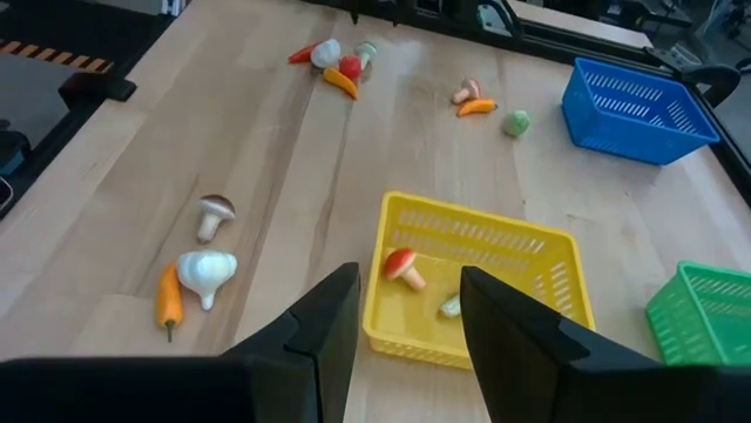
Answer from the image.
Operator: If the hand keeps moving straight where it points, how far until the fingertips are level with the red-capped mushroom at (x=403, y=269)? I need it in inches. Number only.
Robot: 6.1
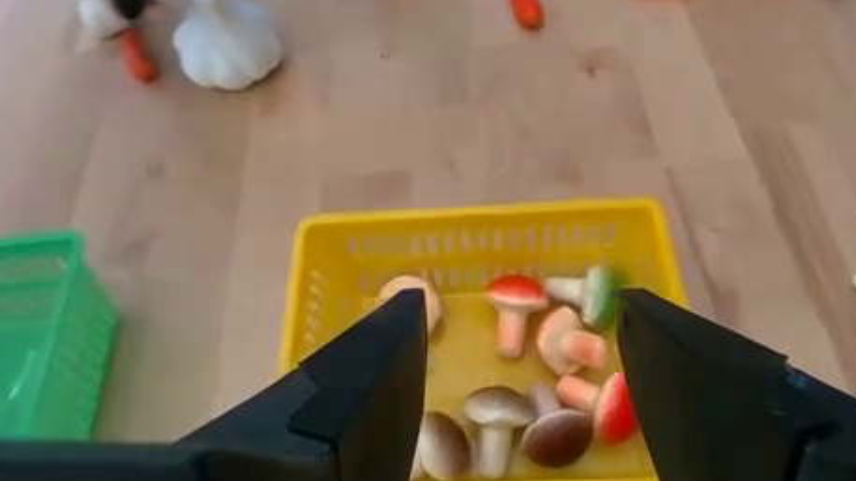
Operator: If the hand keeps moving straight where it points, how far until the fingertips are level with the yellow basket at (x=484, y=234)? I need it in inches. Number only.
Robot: 5.8
